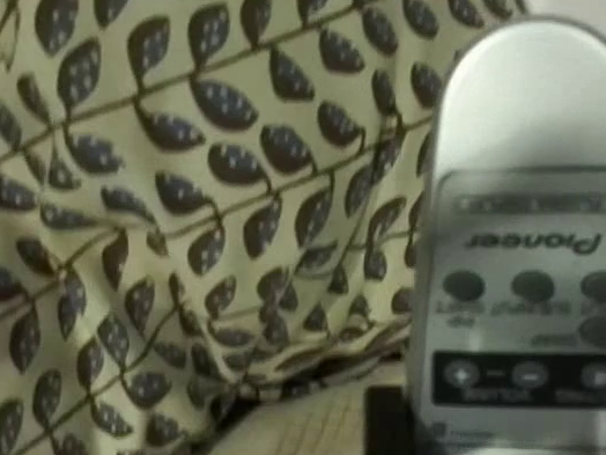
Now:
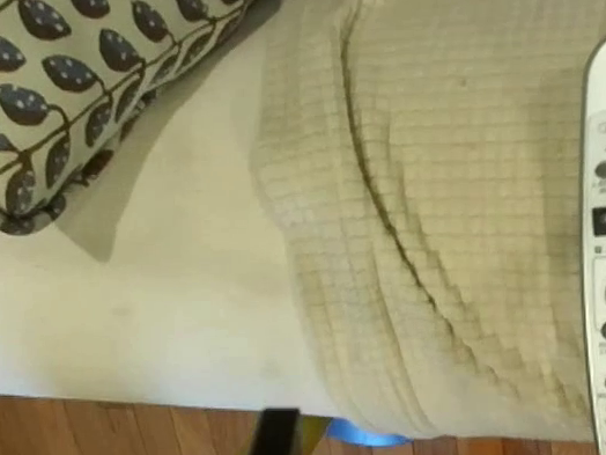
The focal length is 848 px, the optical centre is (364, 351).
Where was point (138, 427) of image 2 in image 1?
out of view
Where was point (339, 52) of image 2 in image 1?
out of view
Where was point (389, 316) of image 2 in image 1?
out of view
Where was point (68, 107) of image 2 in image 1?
out of view
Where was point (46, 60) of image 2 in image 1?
out of view
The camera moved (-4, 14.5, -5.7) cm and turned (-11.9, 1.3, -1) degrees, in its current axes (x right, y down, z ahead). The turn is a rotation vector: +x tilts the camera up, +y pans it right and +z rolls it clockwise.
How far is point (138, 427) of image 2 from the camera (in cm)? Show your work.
Same point in image 1: out of view, so can't triangulate
Estimated depth ≈ 133.5 cm
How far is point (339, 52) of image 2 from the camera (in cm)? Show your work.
Same point in image 1: out of view, so can't triangulate
Estimated depth ≈ 34.1 cm
